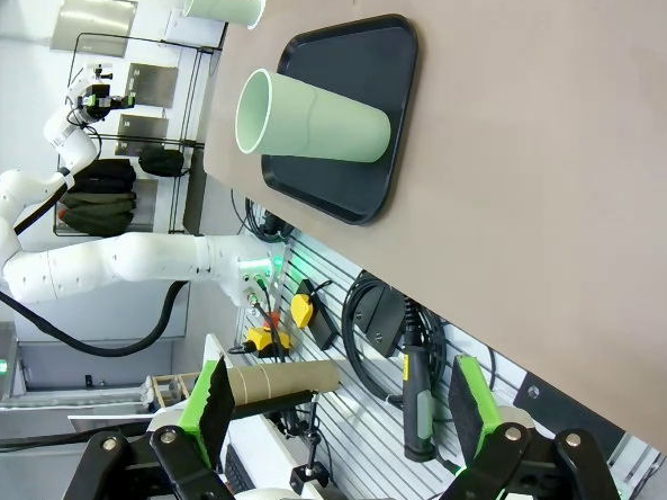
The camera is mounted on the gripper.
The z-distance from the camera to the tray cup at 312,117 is 0.4 m.
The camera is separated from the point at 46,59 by 3.0 m.
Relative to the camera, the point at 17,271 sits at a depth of 0.7 m.
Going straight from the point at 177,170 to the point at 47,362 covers 2.8 m.
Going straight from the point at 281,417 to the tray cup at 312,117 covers 0.8 m.
